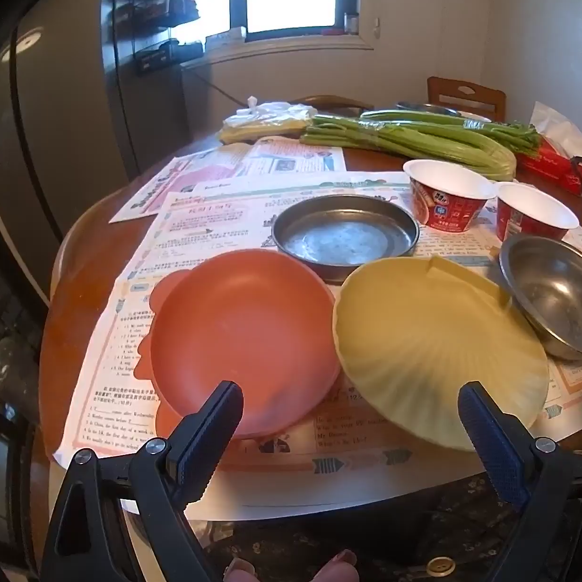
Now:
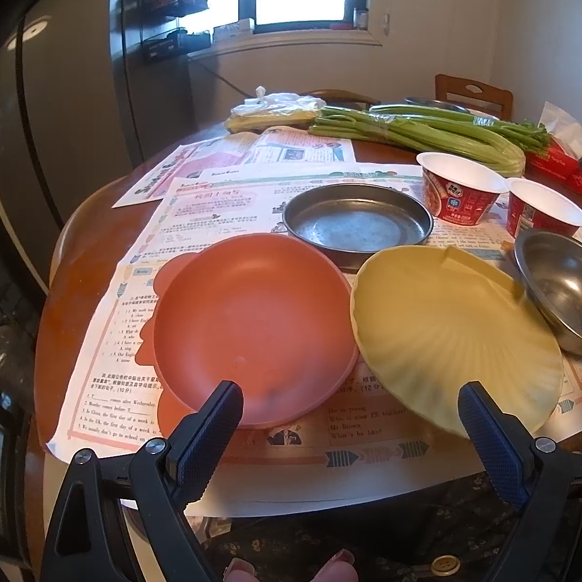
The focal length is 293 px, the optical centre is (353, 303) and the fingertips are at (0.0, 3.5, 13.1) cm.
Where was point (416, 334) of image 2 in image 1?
[400, 345]
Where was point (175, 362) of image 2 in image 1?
[172, 376]
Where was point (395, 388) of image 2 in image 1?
[375, 400]
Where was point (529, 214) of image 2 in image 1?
[517, 219]
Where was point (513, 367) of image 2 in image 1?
[498, 373]
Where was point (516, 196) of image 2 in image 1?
[503, 202]
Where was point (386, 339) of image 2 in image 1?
[368, 350]
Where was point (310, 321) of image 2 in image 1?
[298, 334]
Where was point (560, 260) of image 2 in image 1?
[548, 264]
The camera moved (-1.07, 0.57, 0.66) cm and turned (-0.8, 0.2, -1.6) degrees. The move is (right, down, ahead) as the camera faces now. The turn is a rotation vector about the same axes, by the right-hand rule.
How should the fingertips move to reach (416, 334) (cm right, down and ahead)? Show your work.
Match in image 1: (400, 345)
Lens distortion: small
Corrected for the turn = (400, 345) rotated by (0.8, -0.2, 1.6) degrees = (398, 342)
Parallax in x = 398 - 416 = -18 px
Pixels from centre = 398 - 353 = 45 px
Depth = (focal length · move right - pixels from centre · move ahead) / parallax = (293 · (-1.07) - 45 · 0.66) / (-18) = (-313.51 - 29.7) / (-18) = -343.21 / (-18) = 19.1 cm
Right of the camera = (x - centre x) · depth / focal length = (416 - 353) · 19.1 / 293 = 4.1 cm
Down from the camera = (y - centre y) · depth / focal length = (334 - 303) · 19.1 / 293 = 2.0 cm
From the fingertips = (right, down, depth) - fingertips = (4.1, 2.0, 19.1) - (0.0, 3.5, 13.1) = (4.1, -1.5, 6.0) cm
Is that point where the fingertips would close? no
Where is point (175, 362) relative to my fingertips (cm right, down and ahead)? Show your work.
Match in image 1: (172, 376)
Lens distortion: too large to triangulate
Depth by eye ≈ 15.3 cm
Right of the camera ≈ -10.9 cm
Down from the camera ≈ 3.6 cm
From the fingertips = (right, down, depth) - fingertips = (-10.9, 3.6, 15.3) - (0.0, 3.5, 13.1) = (-10.9, 0.1, 2.2) cm
Is that point where the fingertips would close? no
